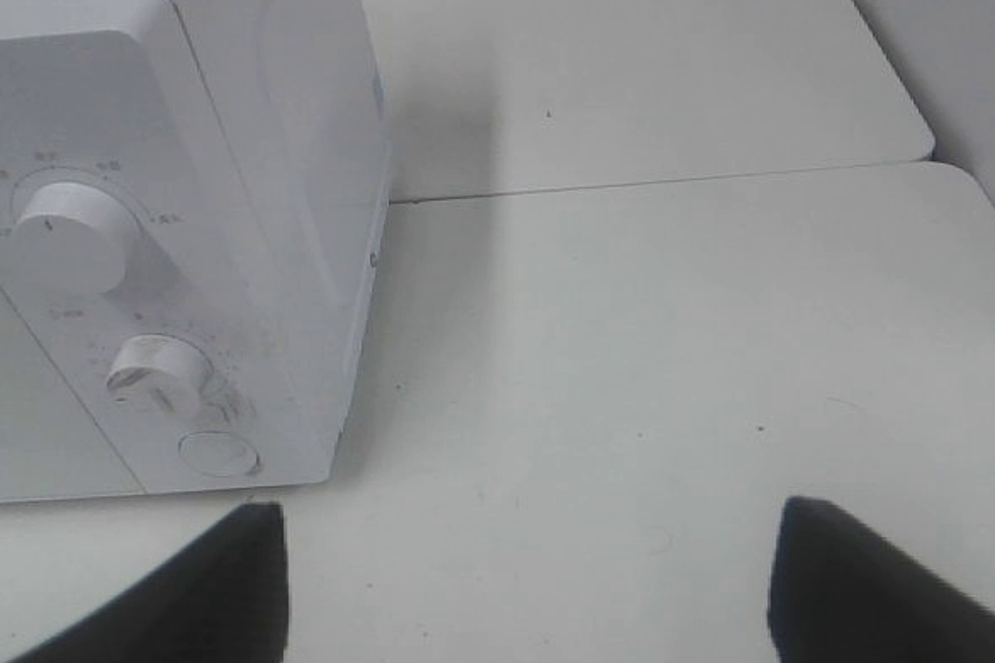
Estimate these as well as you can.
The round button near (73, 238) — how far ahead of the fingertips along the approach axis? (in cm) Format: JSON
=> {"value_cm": 18.3}
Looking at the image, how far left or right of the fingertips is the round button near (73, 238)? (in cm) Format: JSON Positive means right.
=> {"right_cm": -14.9}
